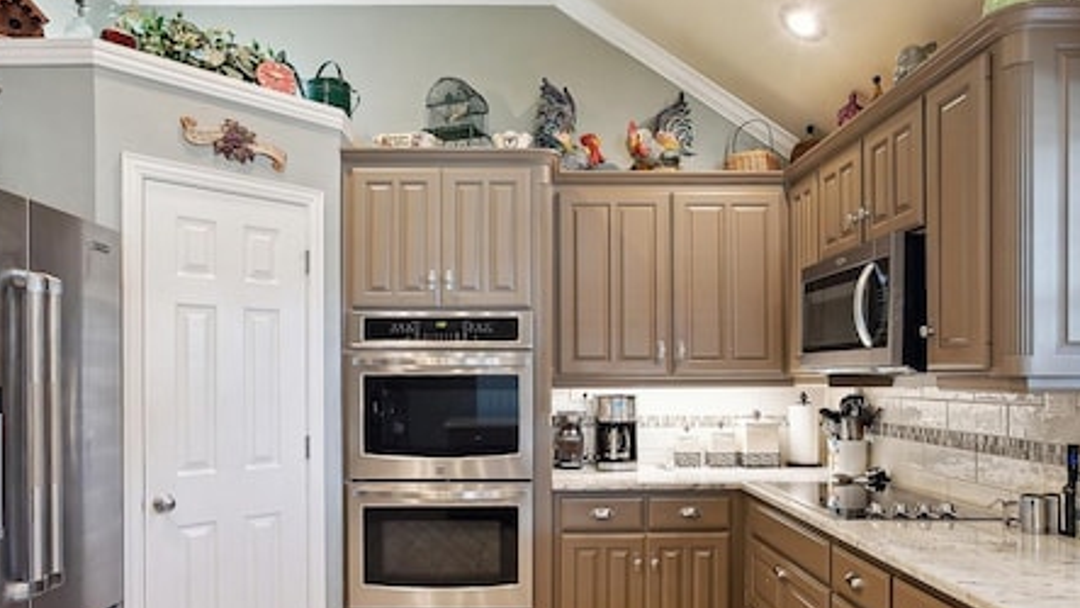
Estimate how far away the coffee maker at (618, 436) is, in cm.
391.0
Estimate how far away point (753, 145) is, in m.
3.792
